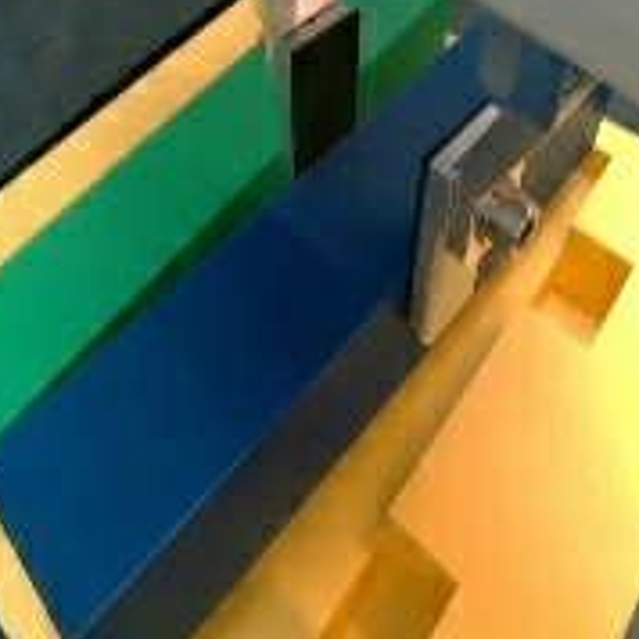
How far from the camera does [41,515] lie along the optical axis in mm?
99

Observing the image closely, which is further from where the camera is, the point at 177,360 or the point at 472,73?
the point at 472,73

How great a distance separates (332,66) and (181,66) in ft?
0.44

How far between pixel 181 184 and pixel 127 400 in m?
0.07

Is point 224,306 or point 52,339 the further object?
point 52,339

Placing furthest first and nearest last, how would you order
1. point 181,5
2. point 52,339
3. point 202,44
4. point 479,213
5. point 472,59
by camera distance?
point 181,5
point 202,44
point 472,59
point 52,339
point 479,213

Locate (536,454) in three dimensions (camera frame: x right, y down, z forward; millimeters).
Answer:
(60, 28, 151)

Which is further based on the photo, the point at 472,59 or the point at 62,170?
the point at 62,170

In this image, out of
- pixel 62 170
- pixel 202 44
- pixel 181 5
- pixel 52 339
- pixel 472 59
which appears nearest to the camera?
pixel 52 339

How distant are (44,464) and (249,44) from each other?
0.18m

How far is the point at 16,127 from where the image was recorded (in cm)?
30.0

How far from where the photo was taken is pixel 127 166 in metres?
0.18

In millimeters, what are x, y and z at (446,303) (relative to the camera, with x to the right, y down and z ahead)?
(29, -3, 126)

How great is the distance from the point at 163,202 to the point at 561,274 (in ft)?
0.45

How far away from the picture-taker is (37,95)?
305 mm

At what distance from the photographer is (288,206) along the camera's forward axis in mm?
137

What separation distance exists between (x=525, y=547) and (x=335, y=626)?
0.174 ft

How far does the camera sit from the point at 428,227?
0.365 feet

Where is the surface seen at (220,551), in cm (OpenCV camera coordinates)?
(-2.0, 3.6, 11.4)

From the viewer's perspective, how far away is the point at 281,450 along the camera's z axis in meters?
0.12

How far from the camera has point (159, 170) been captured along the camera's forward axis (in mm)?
174

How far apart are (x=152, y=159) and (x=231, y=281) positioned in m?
0.07

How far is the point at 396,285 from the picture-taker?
0.12m
